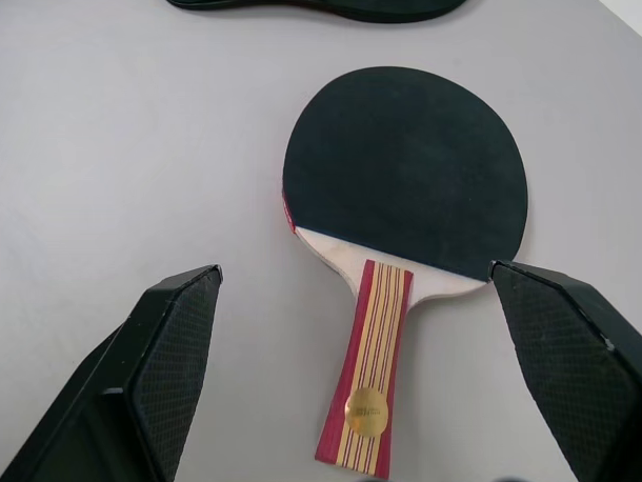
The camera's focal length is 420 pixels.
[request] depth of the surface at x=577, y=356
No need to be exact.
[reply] about 0.07 meters
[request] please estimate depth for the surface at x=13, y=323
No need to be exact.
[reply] about 0.17 meters
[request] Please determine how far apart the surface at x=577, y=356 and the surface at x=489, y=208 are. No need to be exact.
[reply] about 0.15 meters
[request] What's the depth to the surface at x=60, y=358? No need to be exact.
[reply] about 0.17 meters
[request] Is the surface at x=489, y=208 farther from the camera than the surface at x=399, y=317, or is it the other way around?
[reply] the surface at x=489, y=208
